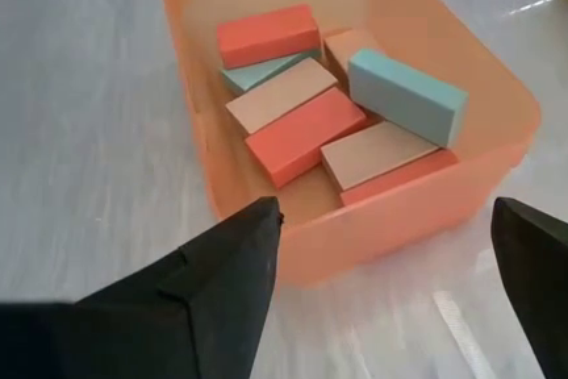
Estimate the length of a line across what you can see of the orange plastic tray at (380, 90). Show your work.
True span ≈ 12.6 cm
Edge pixels: (195, 138), (498, 61)
Span in the image = √((498 − 195)² + (138 − 61)²) = 313 px
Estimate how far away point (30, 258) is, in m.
0.21
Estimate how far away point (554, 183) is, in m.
0.22
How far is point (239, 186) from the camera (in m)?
0.21
